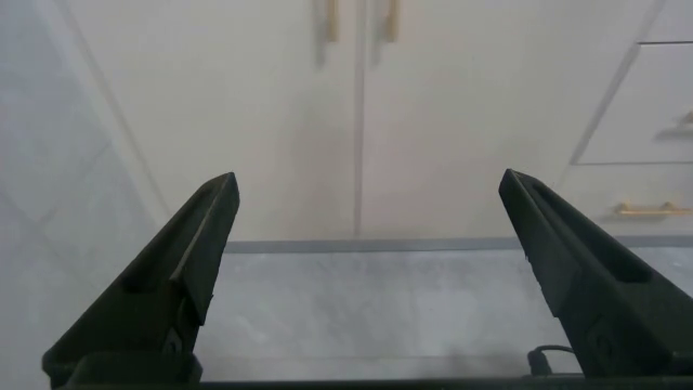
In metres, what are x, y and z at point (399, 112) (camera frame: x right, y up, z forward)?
(0.085, 0.138, 0.567)

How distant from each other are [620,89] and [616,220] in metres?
0.349

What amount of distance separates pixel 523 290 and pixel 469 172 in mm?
357

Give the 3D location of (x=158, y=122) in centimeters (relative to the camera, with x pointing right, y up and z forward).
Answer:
(-30.6, 12.2, 57.3)

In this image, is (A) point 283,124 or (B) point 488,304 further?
(B) point 488,304

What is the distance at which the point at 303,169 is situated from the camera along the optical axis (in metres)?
0.642

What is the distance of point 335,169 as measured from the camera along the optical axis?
25.32 inches

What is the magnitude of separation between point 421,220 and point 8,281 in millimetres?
659

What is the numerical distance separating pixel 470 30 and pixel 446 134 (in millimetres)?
170

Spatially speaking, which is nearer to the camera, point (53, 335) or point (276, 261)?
point (53, 335)

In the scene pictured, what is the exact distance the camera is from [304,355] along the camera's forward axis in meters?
0.712

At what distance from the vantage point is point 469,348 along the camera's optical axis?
2.375ft

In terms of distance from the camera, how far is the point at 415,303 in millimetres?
790

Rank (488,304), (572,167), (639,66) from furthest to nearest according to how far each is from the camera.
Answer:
(488,304)
(572,167)
(639,66)

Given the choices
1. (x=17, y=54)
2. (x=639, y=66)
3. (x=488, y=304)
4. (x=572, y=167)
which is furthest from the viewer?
(x=488, y=304)

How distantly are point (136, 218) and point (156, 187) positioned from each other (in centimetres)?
6.8

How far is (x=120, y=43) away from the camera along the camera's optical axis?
487 mm

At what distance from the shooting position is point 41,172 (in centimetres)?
46.7

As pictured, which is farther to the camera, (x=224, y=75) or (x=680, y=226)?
(x=680, y=226)

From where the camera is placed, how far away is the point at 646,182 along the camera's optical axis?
2.265 ft

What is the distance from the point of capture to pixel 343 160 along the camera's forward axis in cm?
63.0

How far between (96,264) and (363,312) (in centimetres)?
51.1

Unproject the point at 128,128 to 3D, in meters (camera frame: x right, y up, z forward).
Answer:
(-0.361, 0.115, 0.581)
